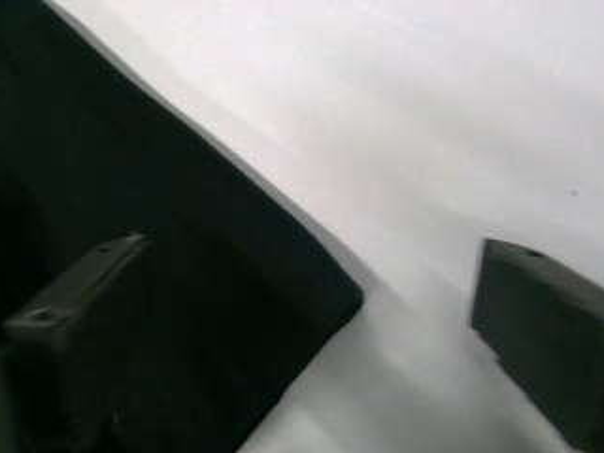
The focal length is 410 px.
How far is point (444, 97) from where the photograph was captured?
5.41 inches

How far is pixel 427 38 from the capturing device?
0.147 metres

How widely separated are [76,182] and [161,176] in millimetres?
41

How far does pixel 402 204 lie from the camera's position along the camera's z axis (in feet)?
0.418

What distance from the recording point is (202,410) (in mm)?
116

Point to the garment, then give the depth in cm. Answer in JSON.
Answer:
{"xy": [285, 274], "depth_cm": 12.1}

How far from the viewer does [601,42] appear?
0.438 feet

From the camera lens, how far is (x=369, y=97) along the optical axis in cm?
14.3

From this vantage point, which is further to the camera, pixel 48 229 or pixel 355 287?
pixel 48 229

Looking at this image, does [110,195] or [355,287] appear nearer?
[355,287]

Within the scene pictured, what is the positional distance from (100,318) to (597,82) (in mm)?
149

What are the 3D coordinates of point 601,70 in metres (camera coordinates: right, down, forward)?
(0.090, -0.047, 0.130)

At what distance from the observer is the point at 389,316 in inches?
4.59

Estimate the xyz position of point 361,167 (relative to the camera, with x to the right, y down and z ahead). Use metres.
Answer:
(0.019, -0.019, 0.135)

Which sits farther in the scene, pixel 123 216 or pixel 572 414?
pixel 123 216

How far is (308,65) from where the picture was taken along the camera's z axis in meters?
0.153

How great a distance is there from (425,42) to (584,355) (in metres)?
0.116

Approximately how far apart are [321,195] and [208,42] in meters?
0.087
